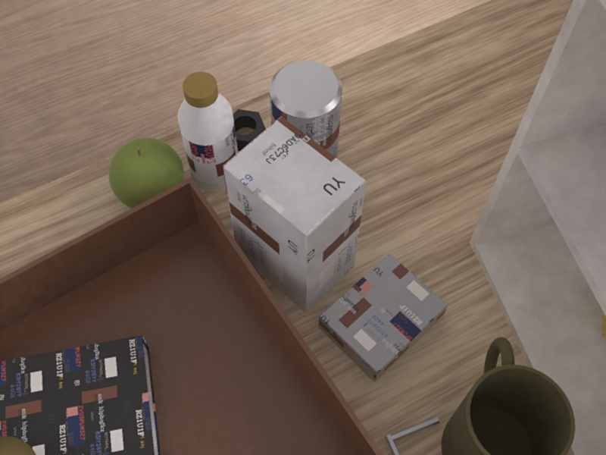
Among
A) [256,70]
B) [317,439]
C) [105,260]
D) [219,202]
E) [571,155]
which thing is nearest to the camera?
[571,155]

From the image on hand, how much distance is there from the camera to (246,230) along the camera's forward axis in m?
0.654

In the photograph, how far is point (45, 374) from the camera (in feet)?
2.061

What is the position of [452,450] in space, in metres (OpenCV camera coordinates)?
(0.120, 0.178, 0.595)

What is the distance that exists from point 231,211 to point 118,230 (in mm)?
106

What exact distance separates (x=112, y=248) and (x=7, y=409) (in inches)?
6.43

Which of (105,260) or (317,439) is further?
(105,260)

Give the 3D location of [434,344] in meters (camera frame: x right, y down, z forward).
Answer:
(0.120, 0.107, 0.681)

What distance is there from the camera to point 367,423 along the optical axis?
2.120 feet

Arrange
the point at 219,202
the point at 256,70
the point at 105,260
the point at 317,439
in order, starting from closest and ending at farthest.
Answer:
the point at 317,439, the point at 105,260, the point at 219,202, the point at 256,70

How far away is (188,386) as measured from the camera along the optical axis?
65.9 cm

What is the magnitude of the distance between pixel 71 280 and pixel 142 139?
0.149 metres

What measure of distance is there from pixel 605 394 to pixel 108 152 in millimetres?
1167

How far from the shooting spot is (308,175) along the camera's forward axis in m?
0.584

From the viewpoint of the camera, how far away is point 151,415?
0.634m

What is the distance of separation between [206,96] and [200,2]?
47.33 inches

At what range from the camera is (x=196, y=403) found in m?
0.651

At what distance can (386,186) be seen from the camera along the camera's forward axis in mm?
761

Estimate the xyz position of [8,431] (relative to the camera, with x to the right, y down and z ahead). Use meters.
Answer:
(-0.239, 0.165, 0.606)

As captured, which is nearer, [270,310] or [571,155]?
[571,155]

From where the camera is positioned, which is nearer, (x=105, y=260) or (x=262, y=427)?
(x=262, y=427)

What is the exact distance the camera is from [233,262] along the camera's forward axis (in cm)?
68.0

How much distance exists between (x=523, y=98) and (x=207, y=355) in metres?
0.440
